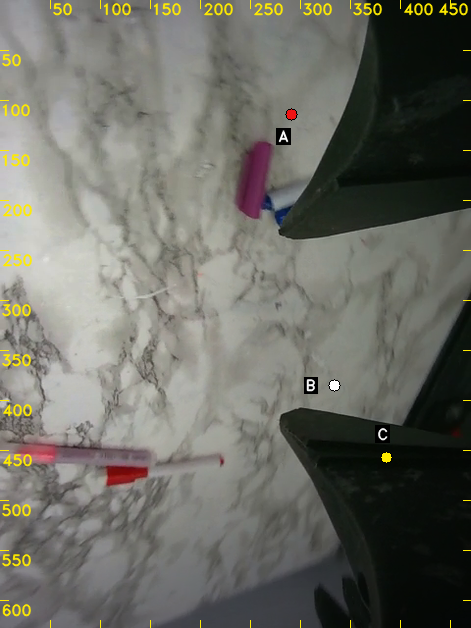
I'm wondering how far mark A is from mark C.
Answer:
184 mm
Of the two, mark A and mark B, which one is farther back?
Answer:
mark B
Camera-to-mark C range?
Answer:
100 mm
